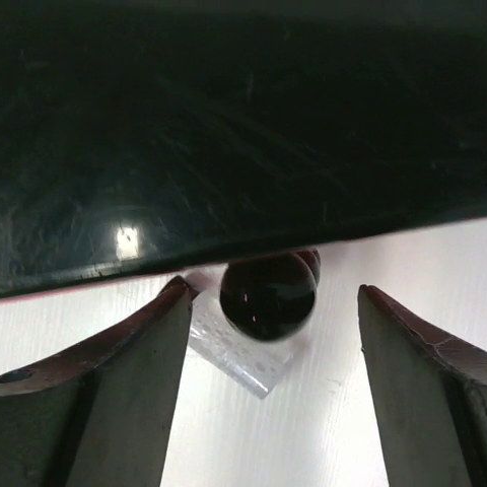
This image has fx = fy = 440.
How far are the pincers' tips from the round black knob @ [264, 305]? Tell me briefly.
It measures 0.011 m.
